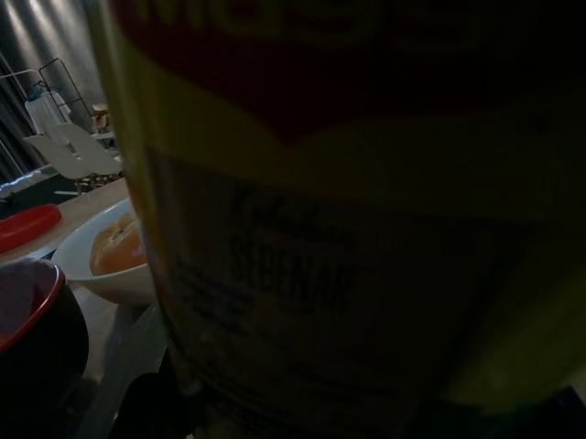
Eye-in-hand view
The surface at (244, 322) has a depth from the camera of 61 millimetres.
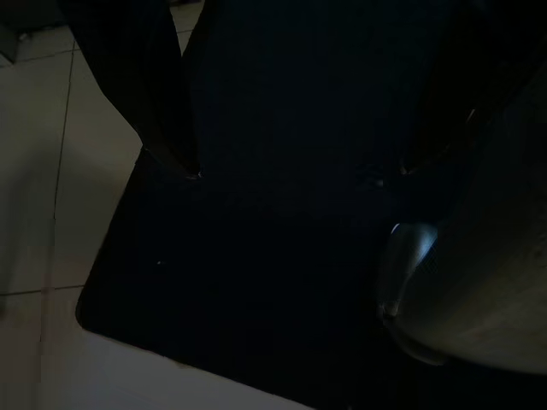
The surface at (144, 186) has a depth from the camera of 739 millimetres.
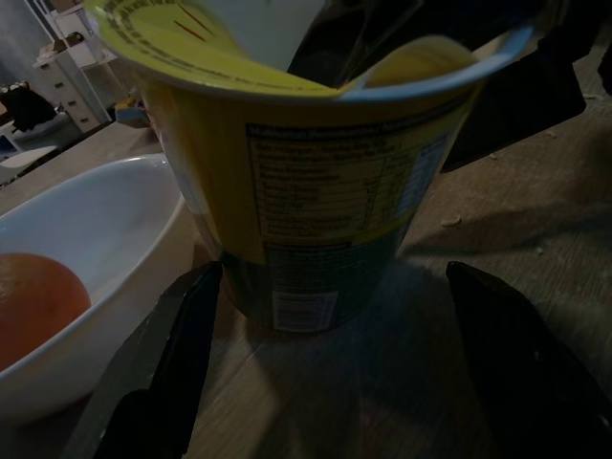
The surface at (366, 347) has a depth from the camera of 138 millimetres.
